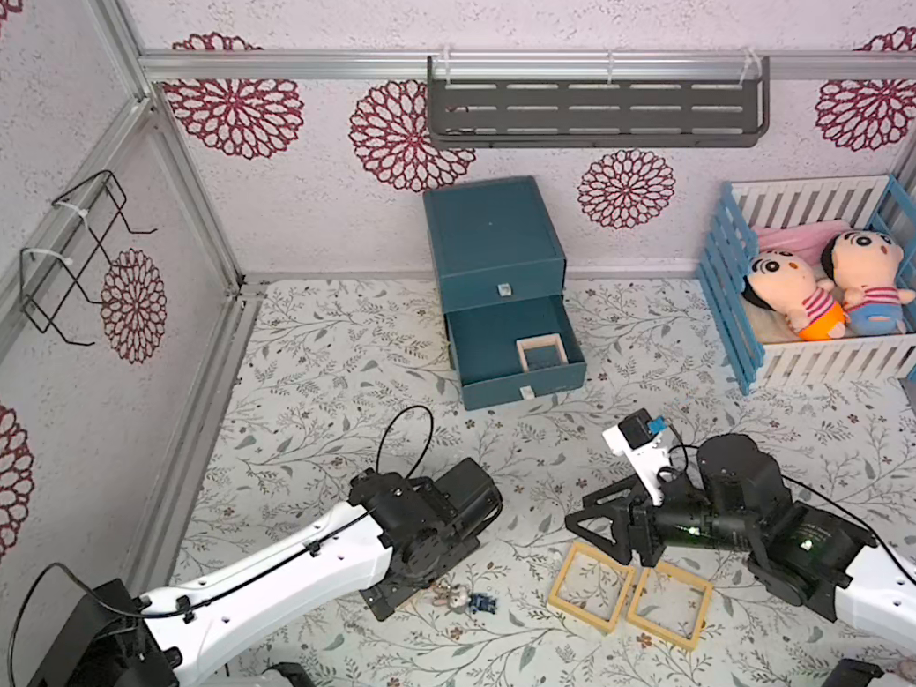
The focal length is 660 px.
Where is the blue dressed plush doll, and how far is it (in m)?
(861, 264), 1.041 m
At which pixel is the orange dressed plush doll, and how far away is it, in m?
(810, 308), 1.043 m
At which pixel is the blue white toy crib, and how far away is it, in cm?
(820, 280), 108.9 cm
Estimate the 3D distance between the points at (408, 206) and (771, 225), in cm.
64.5
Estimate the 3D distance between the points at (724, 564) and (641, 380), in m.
0.32
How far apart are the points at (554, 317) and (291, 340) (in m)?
0.46
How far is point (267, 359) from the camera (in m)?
1.12
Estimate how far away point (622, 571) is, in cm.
88.2
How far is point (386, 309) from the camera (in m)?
1.19
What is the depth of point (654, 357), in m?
1.12
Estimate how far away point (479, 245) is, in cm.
97.2
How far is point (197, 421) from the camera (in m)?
1.07
